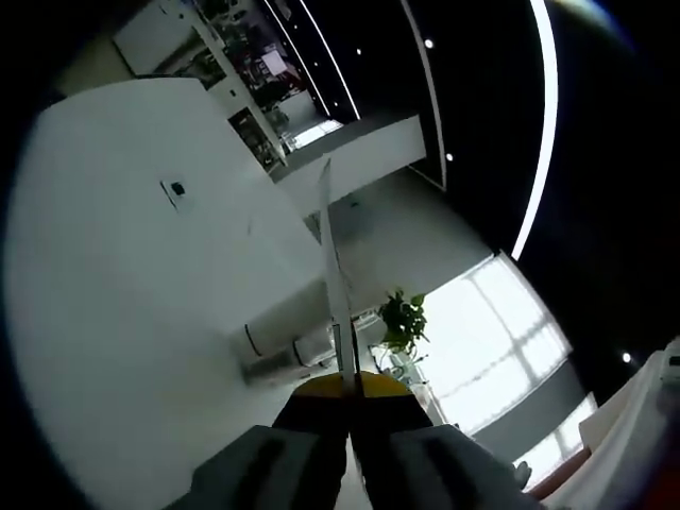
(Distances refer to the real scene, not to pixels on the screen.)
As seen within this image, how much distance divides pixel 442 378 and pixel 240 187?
2.476 metres

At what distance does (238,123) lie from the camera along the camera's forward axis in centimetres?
274.6

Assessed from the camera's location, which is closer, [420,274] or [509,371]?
[509,371]

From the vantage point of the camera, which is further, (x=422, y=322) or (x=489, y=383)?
(x=489, y=383)

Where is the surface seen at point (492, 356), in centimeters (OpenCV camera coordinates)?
(158.5, 97.4, 200.8)

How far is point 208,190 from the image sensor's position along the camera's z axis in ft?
1.117

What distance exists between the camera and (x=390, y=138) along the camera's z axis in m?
2.451

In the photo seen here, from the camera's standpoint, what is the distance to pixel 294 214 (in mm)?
1079

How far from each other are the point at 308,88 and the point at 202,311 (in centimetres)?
682.0

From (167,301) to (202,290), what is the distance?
6.1 centimetres

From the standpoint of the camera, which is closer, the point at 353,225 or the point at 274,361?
the point at 274,361

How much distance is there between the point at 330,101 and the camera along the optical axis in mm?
4826

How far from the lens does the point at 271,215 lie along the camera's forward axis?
667 millimetres

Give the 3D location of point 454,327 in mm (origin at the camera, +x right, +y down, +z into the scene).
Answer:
(1187, 671, 2320)

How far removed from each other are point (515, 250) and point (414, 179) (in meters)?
2.135

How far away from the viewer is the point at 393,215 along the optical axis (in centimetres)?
327.8

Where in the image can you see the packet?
(332, 265)

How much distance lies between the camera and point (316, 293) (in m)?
0.222
